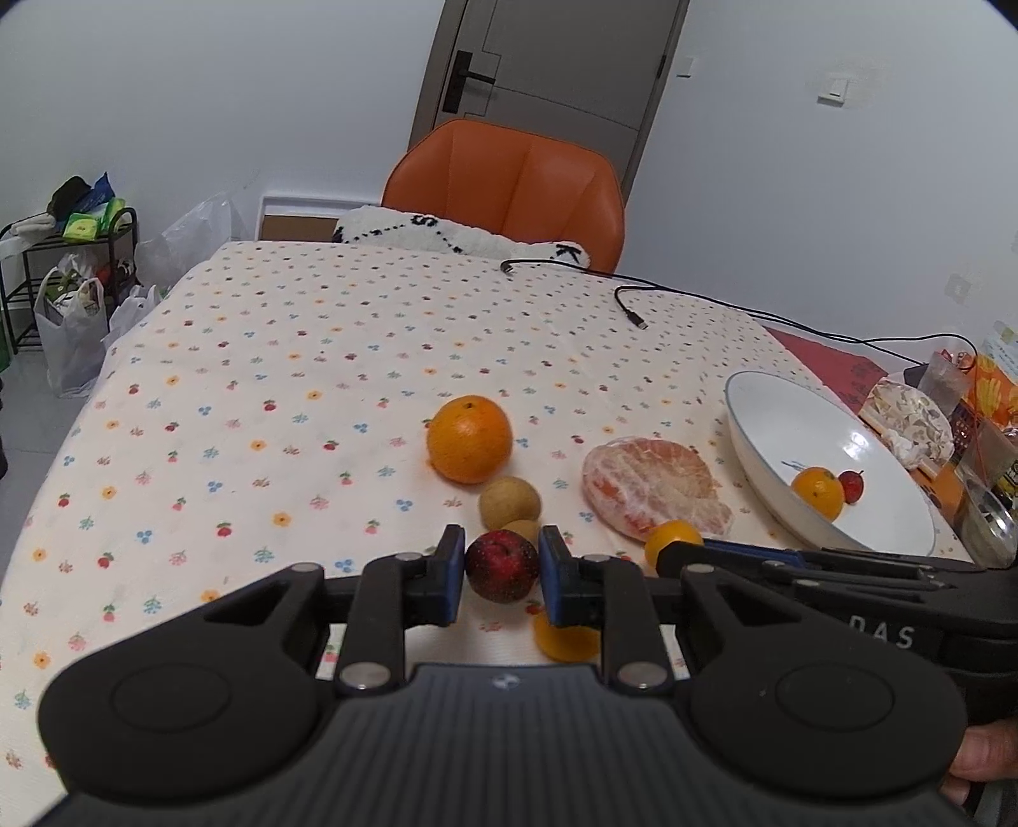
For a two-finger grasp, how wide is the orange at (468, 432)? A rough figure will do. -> 4 cm
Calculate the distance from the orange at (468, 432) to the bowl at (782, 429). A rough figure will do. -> 28 cm
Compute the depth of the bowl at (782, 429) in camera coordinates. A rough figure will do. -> 34 cm
